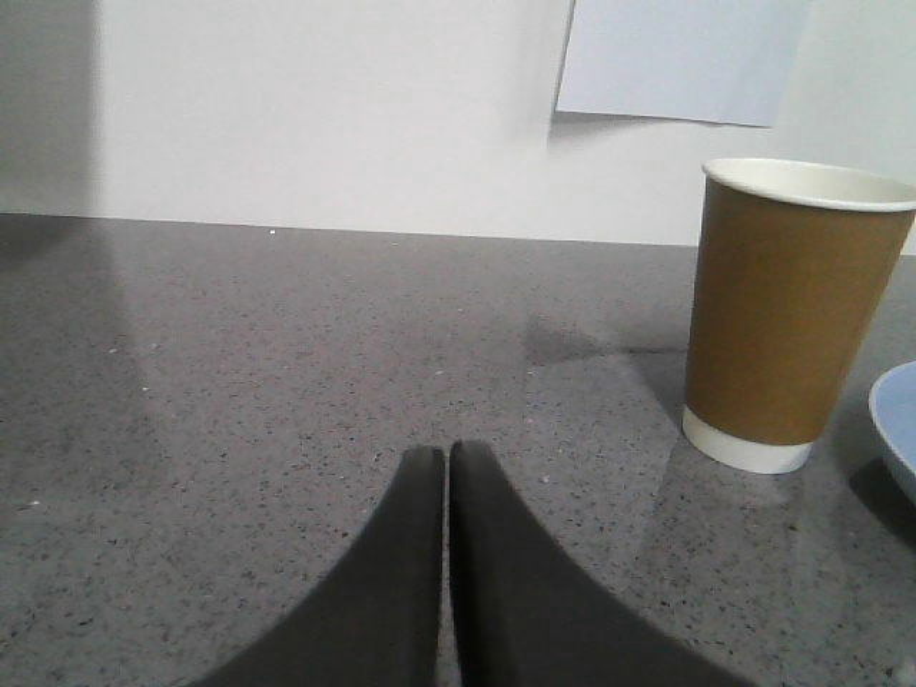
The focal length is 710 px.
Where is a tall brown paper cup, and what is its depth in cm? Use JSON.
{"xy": [790, 307], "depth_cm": 29.0}
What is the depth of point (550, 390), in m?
0.373
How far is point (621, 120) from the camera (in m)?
0.619
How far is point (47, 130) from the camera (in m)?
0.605
